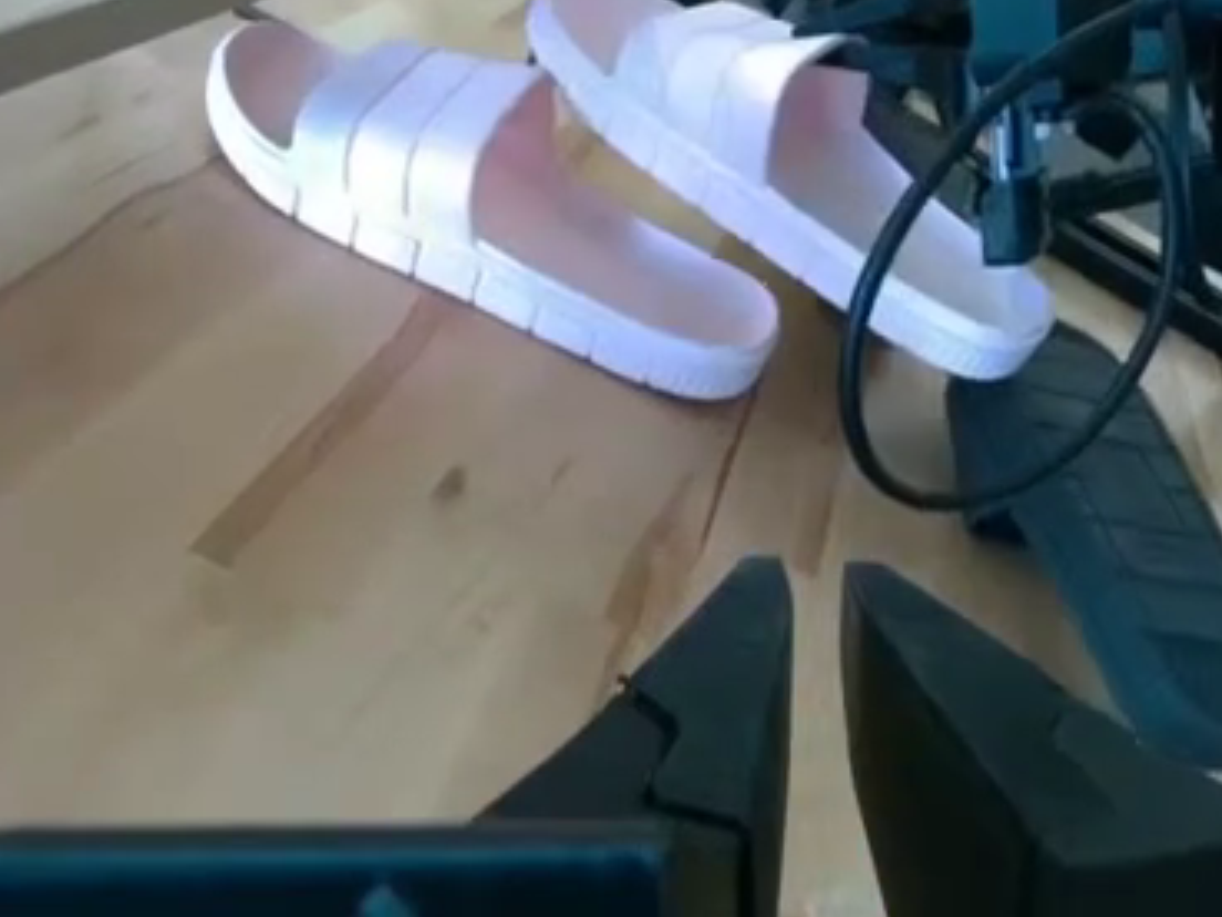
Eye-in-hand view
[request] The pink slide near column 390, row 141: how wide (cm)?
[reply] Roughly 9.2 centimeters
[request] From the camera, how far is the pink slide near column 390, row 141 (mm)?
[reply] Roughly 385 millimeters
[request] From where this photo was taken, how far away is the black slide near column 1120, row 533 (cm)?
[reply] Roughly 40.3 centimeters
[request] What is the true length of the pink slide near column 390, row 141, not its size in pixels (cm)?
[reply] Roughly 24.1 centimeters
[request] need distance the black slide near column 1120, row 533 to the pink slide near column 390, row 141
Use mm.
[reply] Roughly 305 millimeters
